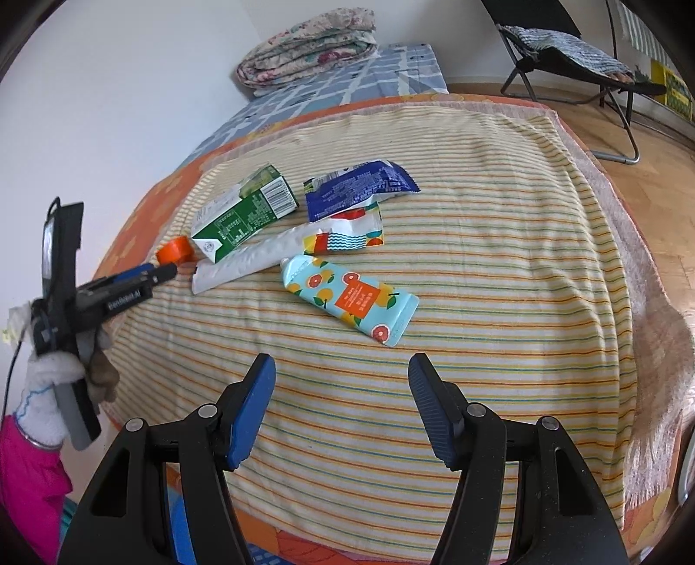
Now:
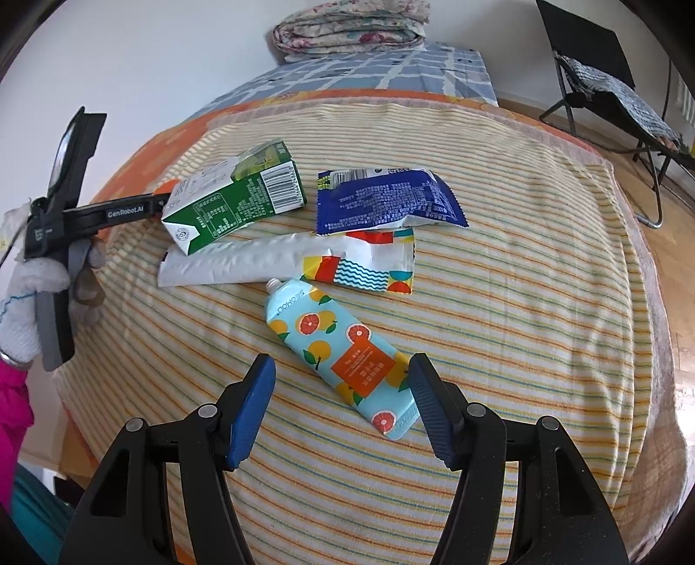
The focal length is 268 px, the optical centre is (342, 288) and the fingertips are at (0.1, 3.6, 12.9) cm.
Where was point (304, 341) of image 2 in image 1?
[313, 291]
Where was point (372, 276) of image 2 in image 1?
[354, 240]
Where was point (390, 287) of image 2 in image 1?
[368, 244]
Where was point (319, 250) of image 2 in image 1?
[313, 231]
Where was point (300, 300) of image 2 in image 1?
[306, 268]
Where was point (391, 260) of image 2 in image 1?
[366, 226]
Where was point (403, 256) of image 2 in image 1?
[374, 221]
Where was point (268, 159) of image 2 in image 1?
[264, 179]
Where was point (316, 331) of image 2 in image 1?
[320, 283]
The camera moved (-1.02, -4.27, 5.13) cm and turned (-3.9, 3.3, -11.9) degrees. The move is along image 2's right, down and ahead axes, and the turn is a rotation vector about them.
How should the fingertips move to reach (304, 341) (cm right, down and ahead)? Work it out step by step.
In image 1: (313, 291)
Lens distortion: small
Without the rotation = (313, 291) rotated by (3.9, -3.3, 11.9) degrees = (299, 265)
Disparity in y = 265 - 341 = -76 px
Pixels from centre = 265 - 288 = -23 px
Depth = (focal length × move down - pixels from centre × move ahead) / disparity = (268 × (-4.27) - (-23) × 5.13) / (-76) = (-1144.36 - (-117.99)) / (-76) = -1026.37 / (-76) = 13.5 cm
Right of the camera = (x - centre x) × depth / focal length = (304 - 342) × 13.5 / 268 = -1.9 cm
Down from the camera = (y - centre y) × depth / focal length = (341 - 288) × 13.5 / 268 = 2.7 cm
From the fingertips = (right, down, depth) - fingertips = (-1.9, 2.7, 13.5) - (0.1, 3.6, 12.9) = (-2.0, -0.9, 0.6) cm
Is that point where the fingertips would close? maybe
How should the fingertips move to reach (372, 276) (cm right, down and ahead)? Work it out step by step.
In image 1: (354, 240)
Lens distortion: small
Without the rotation = (354, 240) rotated by (3.9, -3.3, 11.9) degrees = (350, 223)
Disparity in y = 223 - 276 = -53 px
Pixels from centre = 223 - 288 = -65 px
Depth = (focal length × move down - pixels from centre × move ahead) / disparity = (268 × (-4.27) - (-65) × 5.13) / (-53) = (-1144.36 - (-333.45)) / (-53) = -810.91 / (-53) = 15.3 cm
Right of the camera = (x - centre x) × depth / focal length = (372 - 342) × 15.3 / 268 = 1.7 cm
Down from the camera = (y - centre y) × depth / focal length = (276 - 288) × 15.3 / 268 = -0.7 cm
From the fingertips = (right, down, depth) - fingertips = (1.7, -0.7, 15.3) - (0.1, 3.6, 12.9) = (1.6, -4.3, 2.4) cm
Is that point where the fingertips would close? no
